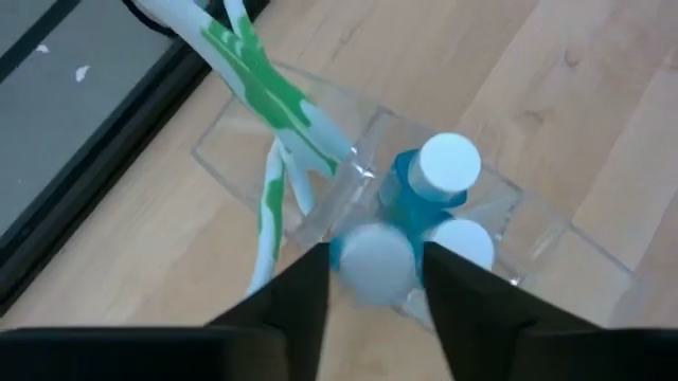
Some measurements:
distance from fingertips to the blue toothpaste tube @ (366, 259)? 1.2 centimeters.
